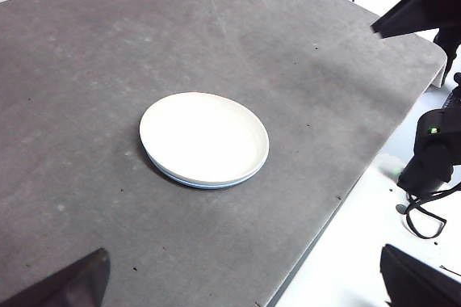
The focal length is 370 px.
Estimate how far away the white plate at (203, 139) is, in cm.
58.3
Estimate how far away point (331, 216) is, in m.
0.559
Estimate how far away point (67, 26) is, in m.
0.736
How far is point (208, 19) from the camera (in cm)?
84.1
